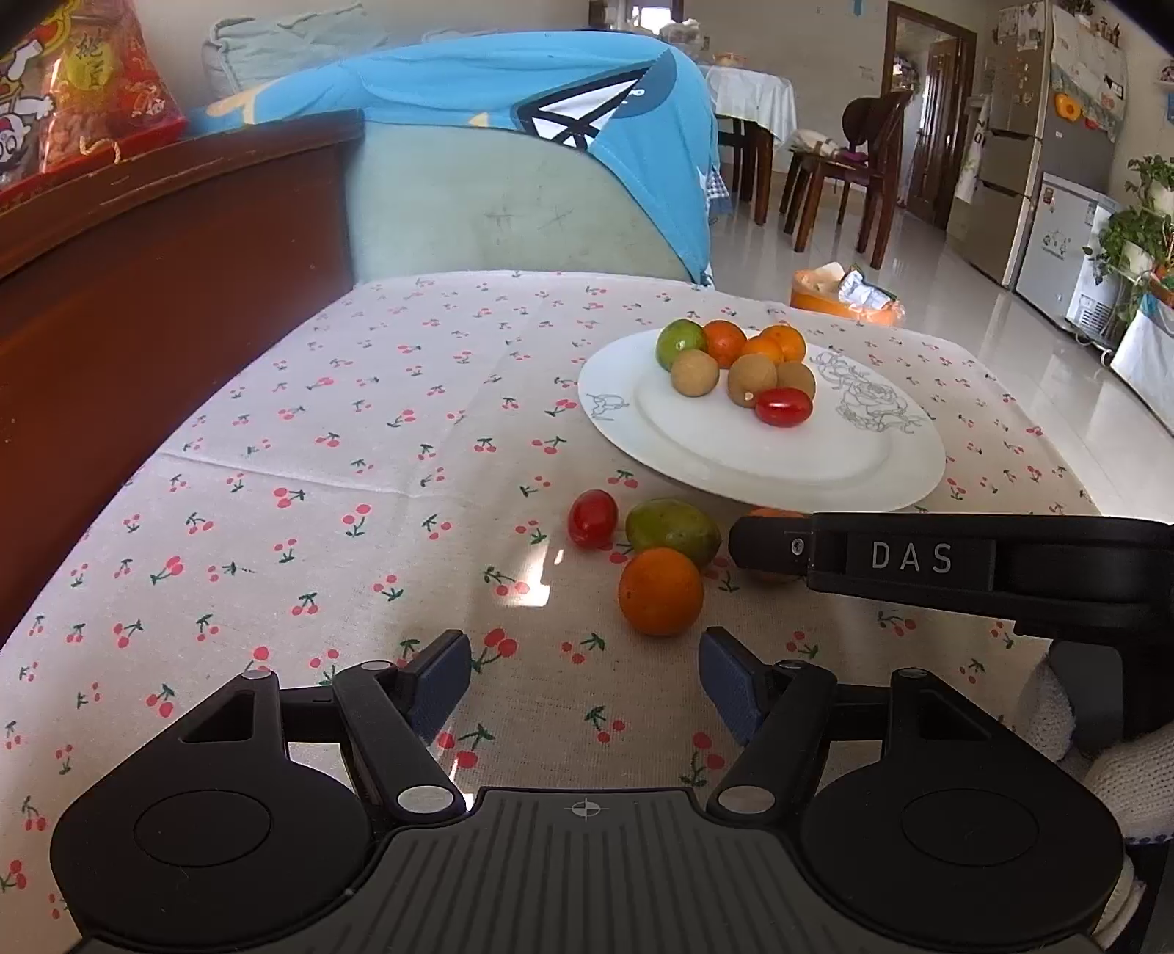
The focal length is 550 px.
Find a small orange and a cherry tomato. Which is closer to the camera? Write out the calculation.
Small orange: pixel (662, 594), depth ≈ 17.6 cm
Cherry tomato: pixel (593, 518), depth ≈ 21.1 cm
Comparison: 17.6 < 21.1
Closer to the camera: small orange
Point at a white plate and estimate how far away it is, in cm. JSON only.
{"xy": [870, 452], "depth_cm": 26.4}
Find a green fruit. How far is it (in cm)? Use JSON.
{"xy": [682, 336], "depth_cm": 30.9}
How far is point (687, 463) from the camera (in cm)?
23.9
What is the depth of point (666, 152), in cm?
37.0
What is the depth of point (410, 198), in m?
0.417
